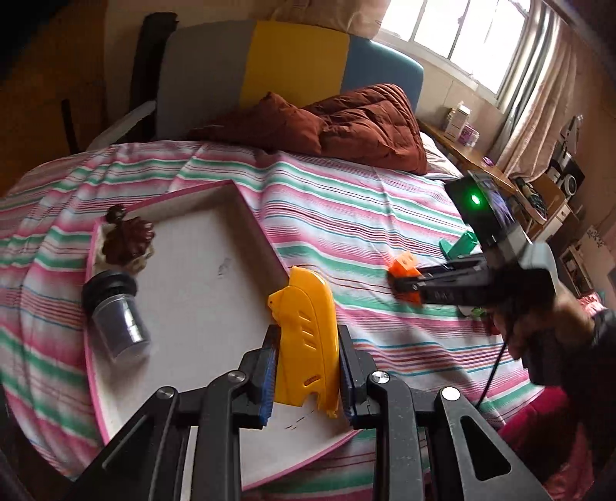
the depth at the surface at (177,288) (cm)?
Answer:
20.4 centimetres
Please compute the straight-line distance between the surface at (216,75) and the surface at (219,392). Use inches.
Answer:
39.9 inches
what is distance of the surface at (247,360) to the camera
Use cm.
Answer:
8.8 centimetres
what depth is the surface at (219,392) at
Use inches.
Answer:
2.6 inches
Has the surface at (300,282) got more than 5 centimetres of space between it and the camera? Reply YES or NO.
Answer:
YES
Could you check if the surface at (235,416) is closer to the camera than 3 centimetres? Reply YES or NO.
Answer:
NO
